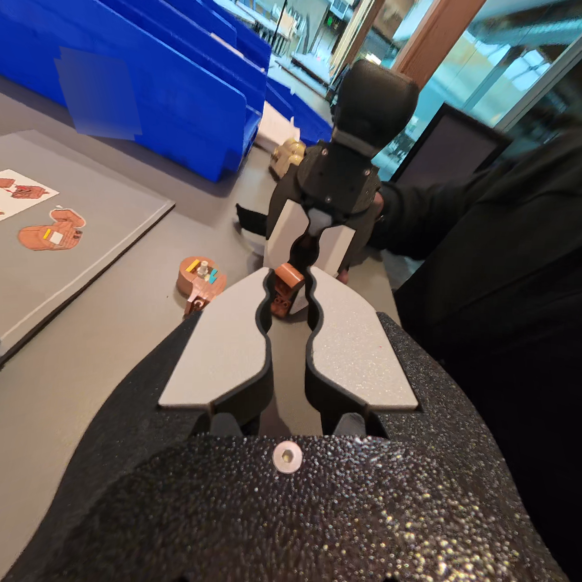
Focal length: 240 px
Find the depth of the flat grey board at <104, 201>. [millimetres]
Around 204 millimetres.
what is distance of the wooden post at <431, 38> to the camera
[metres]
Roughly 1.217 metres from the viewpoint.
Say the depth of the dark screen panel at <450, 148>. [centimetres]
Roughly 77.8 centimetres from the viewpoint.
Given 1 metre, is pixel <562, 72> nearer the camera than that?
no
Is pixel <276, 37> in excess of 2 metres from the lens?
yes
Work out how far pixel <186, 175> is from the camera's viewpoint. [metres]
Depth: 0.291 metres.
